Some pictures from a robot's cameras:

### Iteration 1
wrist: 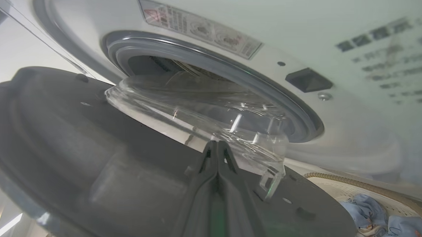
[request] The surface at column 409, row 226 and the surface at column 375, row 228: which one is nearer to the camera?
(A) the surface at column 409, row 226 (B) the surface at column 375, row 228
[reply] (A)
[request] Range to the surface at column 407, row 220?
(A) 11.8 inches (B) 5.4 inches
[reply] (A)
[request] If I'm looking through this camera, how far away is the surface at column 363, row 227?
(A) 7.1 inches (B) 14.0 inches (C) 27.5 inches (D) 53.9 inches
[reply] (B)

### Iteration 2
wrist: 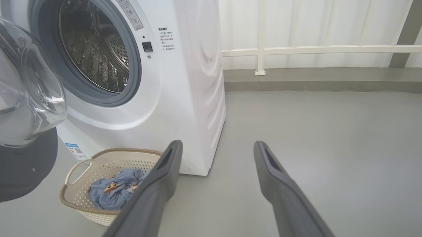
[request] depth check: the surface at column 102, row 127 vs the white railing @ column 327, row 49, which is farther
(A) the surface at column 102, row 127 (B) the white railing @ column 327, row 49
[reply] (B)
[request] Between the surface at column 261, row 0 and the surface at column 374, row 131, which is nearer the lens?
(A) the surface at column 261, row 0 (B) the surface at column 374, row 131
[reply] (B)
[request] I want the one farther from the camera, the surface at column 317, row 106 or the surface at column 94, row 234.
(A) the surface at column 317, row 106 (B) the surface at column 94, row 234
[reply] (A)

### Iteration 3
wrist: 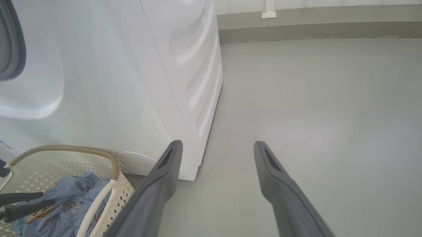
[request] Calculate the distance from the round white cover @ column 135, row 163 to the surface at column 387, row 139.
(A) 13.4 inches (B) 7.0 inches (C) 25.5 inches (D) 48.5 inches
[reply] (C)
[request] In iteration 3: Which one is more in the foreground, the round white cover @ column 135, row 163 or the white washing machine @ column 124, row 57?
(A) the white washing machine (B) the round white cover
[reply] (A)
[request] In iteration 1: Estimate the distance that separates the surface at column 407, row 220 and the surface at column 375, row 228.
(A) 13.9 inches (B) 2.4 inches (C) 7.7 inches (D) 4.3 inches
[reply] (B)
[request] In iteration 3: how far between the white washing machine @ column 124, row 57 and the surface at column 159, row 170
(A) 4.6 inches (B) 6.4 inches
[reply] (B)
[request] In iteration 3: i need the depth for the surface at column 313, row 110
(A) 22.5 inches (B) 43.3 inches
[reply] (A)
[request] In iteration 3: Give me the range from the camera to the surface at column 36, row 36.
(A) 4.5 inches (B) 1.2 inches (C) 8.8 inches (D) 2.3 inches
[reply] (C)
